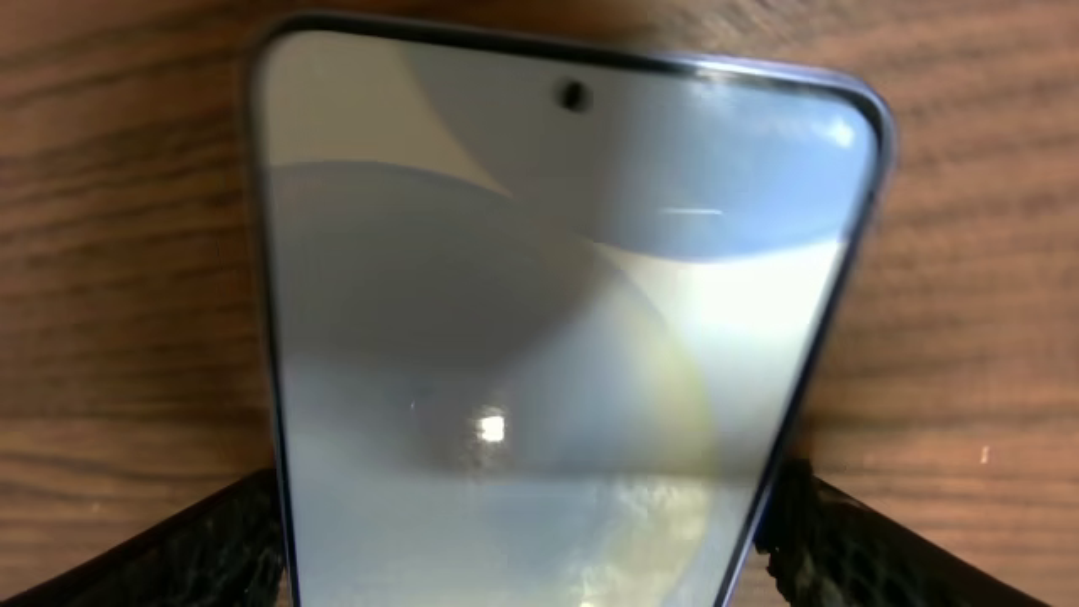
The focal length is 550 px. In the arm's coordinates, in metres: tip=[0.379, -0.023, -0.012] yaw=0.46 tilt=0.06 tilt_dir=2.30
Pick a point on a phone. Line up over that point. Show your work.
Phone: at (560, 216)
Going straight down, the gripper lands at: (535, 498)
Error right in the picture: about 0.003 m
Error up in the picture: about 0.052 m
Picture right, in the arm's axes = (cos(yaw), sin(yaw)) = (cos(0.46), sin(0.46)) = (0.896, 0.444)
Picture up, in the arm's axes = (-sin(yaw), cos(yaw)) = (-0.444, 0.896)
Move = error right * picture right + error up * picture up = 0.003 * (0.896, 0.444) + 0.052 * (-0.444, 0.896) = (-0.020, 0.048) m
Target = tip + move = (0.379, -0.023) + (-0.020, 0.048) = (0.359, 0.025) m
Distance to move = sqrt((-0.020)^2 + 0.048^2) = 0.052 m
Lined up already (within 0.02 m)? 0.052 >= 0.02, so no
